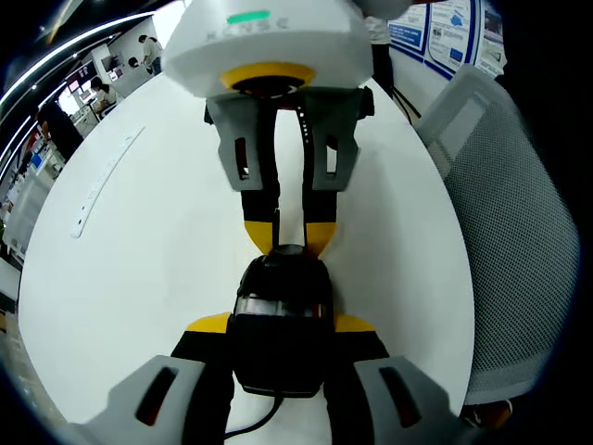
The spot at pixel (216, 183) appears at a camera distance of 21.3 cm.
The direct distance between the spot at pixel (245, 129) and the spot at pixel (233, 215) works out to 10.5 cm.
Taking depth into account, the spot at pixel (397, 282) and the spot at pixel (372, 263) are 3.0 cm apart.
